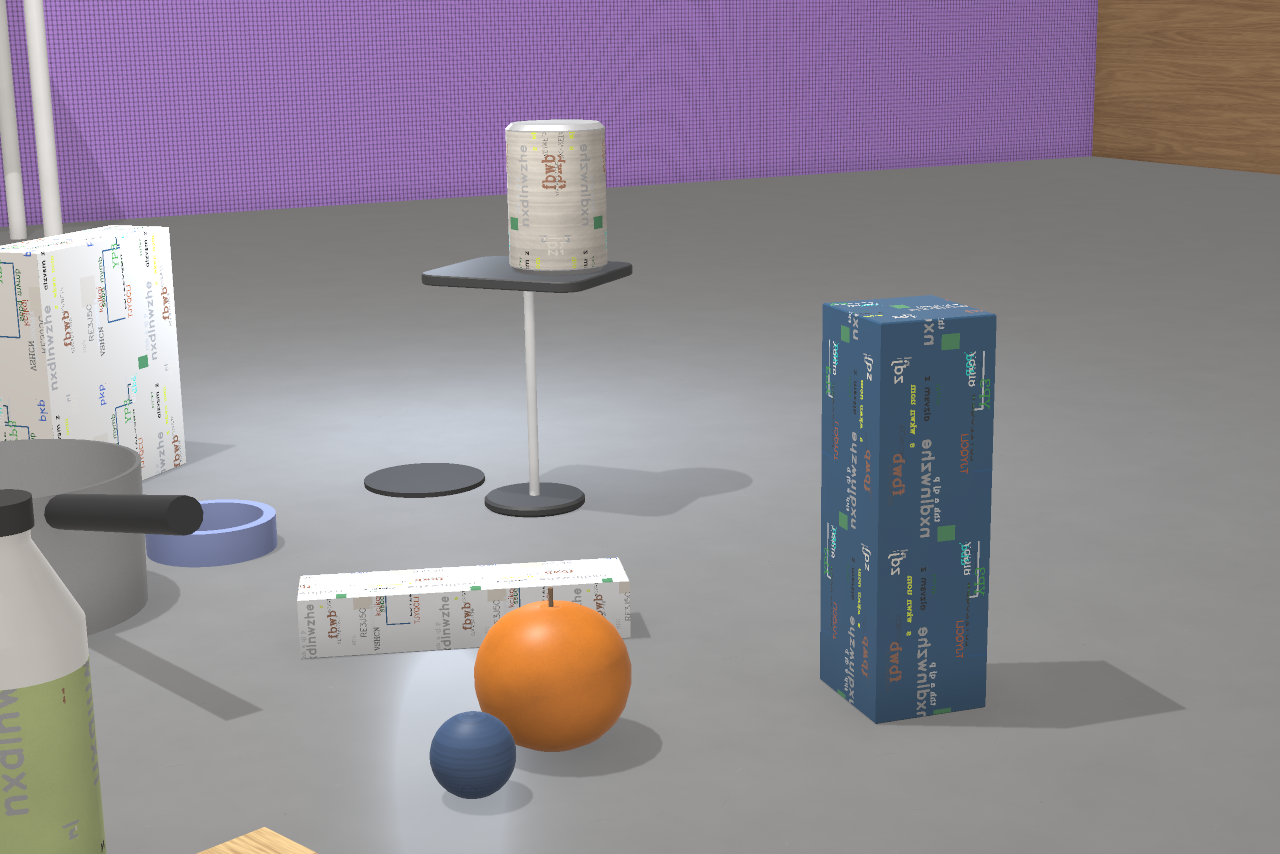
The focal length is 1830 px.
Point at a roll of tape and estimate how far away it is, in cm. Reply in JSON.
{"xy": [219, 542], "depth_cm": 128.6}
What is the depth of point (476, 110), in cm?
373.1
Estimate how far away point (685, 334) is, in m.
2.16
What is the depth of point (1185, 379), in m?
1.86
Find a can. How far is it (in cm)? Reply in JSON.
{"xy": [556, 196], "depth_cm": 133.8}
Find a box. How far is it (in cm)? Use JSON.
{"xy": [906, 504], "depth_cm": 96.6}
